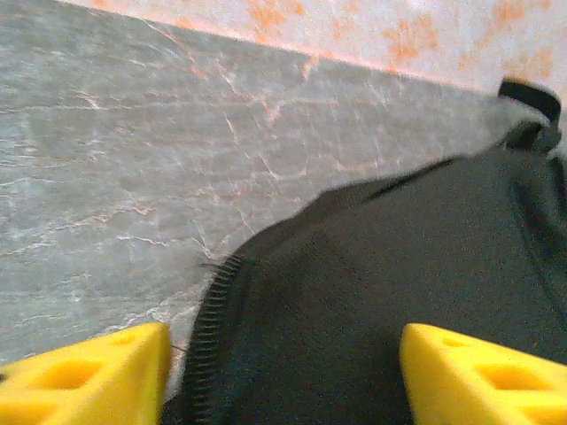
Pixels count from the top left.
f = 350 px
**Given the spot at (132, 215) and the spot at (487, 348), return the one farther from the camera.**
The spot at (132, 215)

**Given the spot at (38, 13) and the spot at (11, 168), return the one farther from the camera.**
The spot at (38, 13)

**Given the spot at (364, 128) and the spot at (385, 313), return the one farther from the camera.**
The spot at (364, 128)

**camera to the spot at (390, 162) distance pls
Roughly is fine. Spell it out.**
Twelve inches

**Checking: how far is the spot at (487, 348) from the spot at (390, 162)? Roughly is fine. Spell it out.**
Ten inches

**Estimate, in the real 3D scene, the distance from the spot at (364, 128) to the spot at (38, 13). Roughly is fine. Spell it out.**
Eleven inches

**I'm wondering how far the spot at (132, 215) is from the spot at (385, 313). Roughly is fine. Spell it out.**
Seven inches

